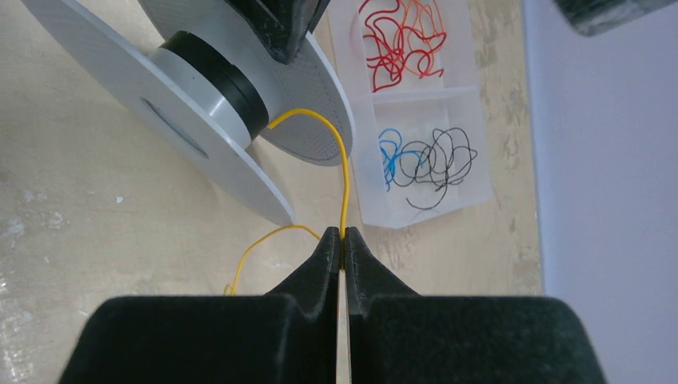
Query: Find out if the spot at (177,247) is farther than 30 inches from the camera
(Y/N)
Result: N
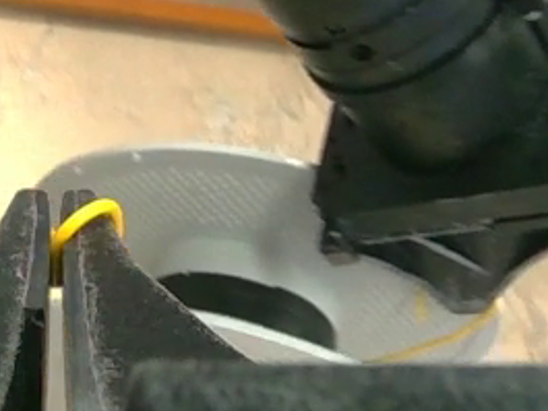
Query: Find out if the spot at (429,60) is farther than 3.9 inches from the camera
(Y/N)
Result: Y
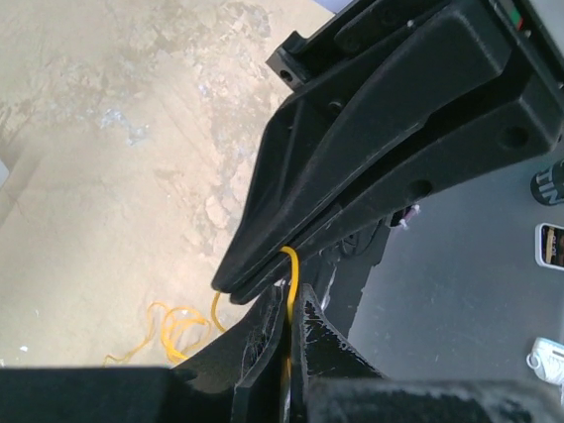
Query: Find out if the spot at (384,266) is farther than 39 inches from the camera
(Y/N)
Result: N
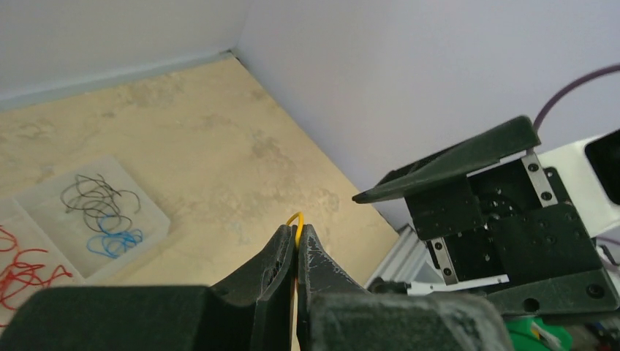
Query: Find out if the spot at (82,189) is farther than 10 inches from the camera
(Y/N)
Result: Y
